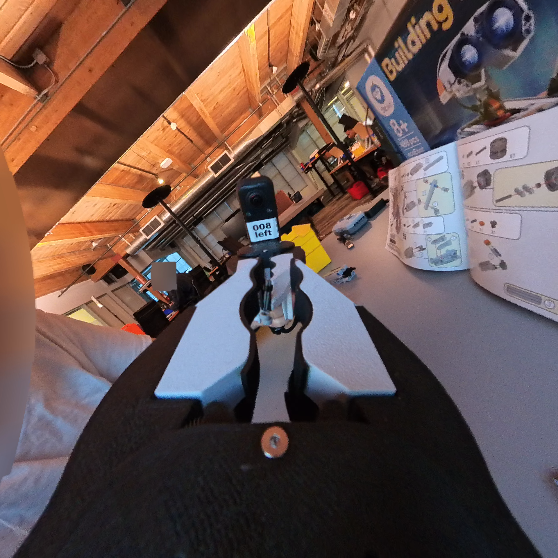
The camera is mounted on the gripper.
Camera-to-surface at (494, 43) range in cm? A rough figure will do. Answer in JSON. Answer: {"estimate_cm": 14}
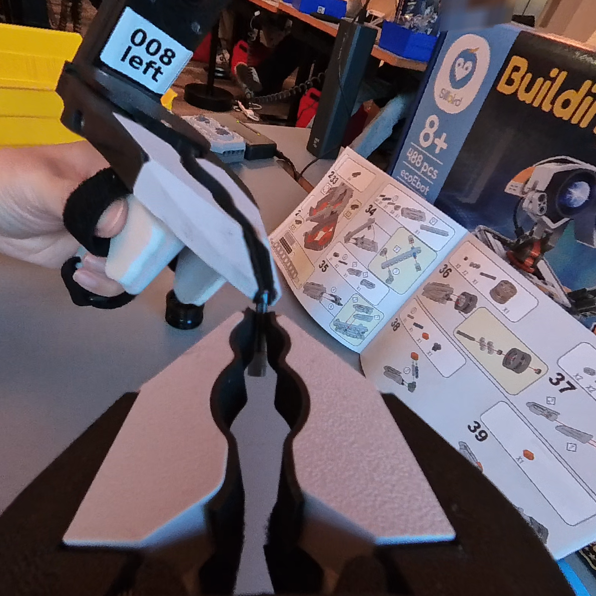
Camera-to-surface at (479, 87) range in cm? A rough figure will do. Answer in JSON. Answer: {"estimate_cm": 29}
